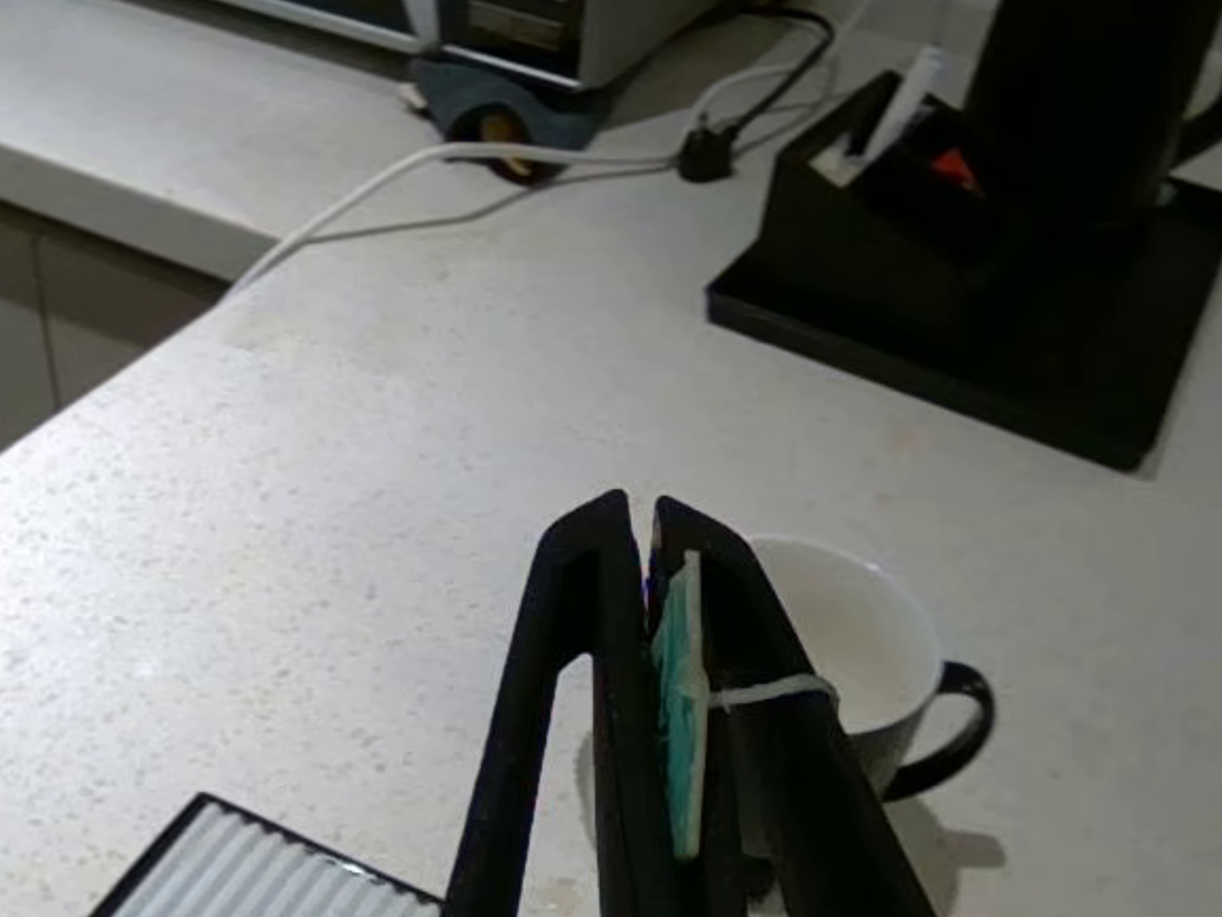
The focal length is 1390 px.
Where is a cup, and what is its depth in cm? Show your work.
Pixel: (865, 627)
Opposite edges: (837, 552), (950, 777)
Span in the image = √((950 − 837)² + (777 − 552)²) = 252 px
Real span ≈ 8.7 cm
Distance = focal length × real span / span in the image = 1390 × 8.7 / 252 = 48.0 cm
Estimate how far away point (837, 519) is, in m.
0.63
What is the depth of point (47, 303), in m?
0.93
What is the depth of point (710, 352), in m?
0.72
